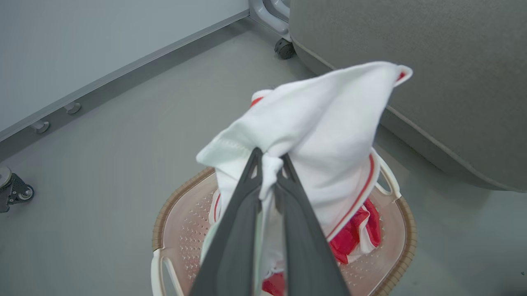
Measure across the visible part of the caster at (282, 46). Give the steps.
Physical span ≈ 6.5 cm
Endpoints: (277, 41), (292, 56)
Span in pixels = √((292 - 277)² + (56 - 41)²) = 21 px
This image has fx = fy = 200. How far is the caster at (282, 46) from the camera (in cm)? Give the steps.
Distance from the camera = focal length × physical span / span in pixels = 200 × 6.5 / 21 = 61.9 cm
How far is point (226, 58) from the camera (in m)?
0.629
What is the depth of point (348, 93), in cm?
9.3
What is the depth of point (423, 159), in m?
0.436
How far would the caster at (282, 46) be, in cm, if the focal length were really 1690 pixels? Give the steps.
Distance from the camera = focal length × physical span / span in pixels = 1690 × 6.5 / 21 = 523.1 cm
